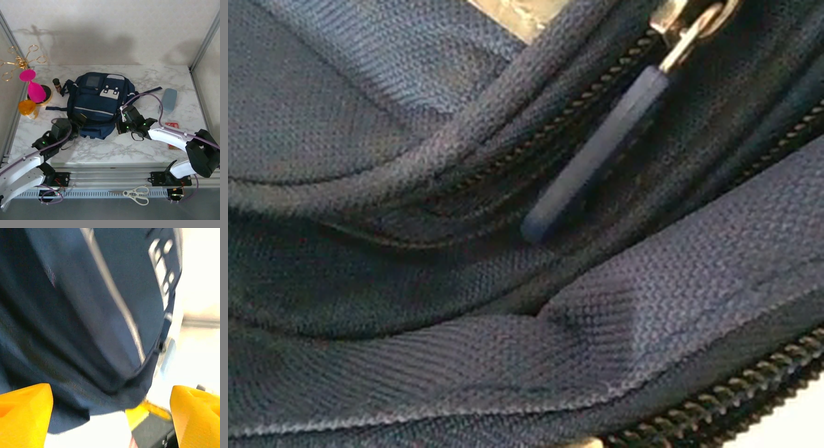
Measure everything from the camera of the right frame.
Query: So is pixel (695, 145) further from the camera than 5 cm, would you say?
Result: yes
Query: depth from camera for pixel (723, 245)
Tell me briefly.
Result: Around 7.6 cm.
Query: Does the gap between the lens and pixel (505, 427) exceed 3.5 cm?
Result: yes
Query: Estimate, in the real 3D scene, the distance from pixel (695, 145) to pixel (566, 321). Tell me briefly.
Result: Just about 3.0 cm.
Query: Find the distance between pixel (566, 321) and the camera. Tell me briefly.
Result: Approximately 8.0 cm.
Query: Guess how far pixel (633, 420) is from the lens. Answer in a sentence.
Result: It's roughly 7.8 cm from the lens.
